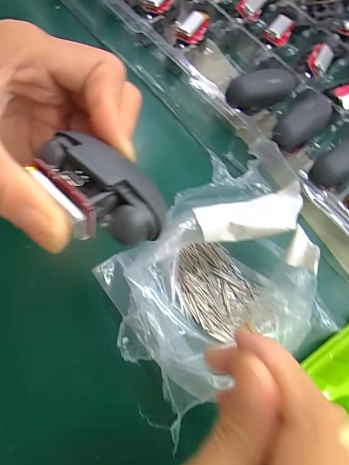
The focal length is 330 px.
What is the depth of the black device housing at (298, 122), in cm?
24.8
